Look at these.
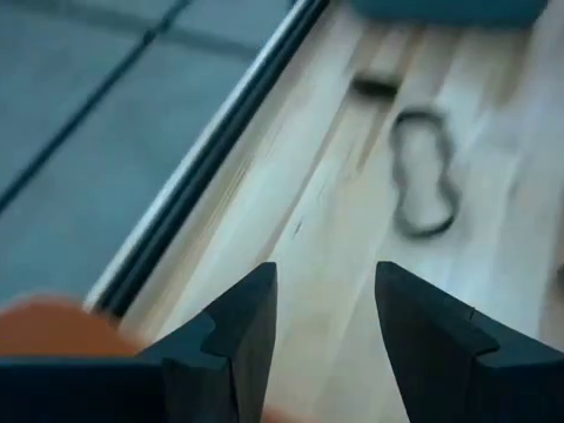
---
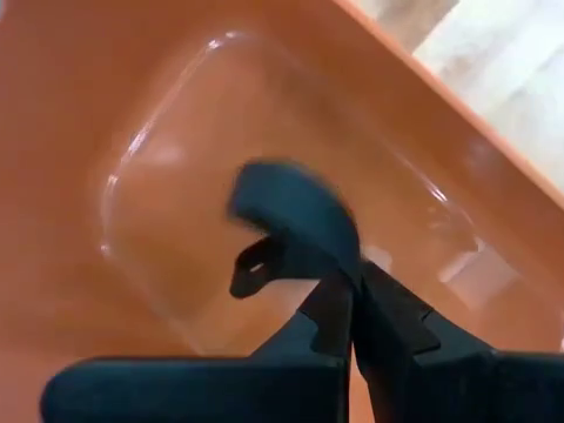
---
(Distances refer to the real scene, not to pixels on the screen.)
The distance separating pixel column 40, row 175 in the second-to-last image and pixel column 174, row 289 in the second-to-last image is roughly sixty-four inches.
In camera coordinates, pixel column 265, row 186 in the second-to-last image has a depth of fifteen inches.
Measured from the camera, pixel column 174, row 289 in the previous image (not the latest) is fourteen inches away.
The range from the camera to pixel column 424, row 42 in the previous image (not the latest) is eighteen inches.
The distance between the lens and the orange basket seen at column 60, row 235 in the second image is eight inches.
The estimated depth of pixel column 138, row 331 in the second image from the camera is eight inches.
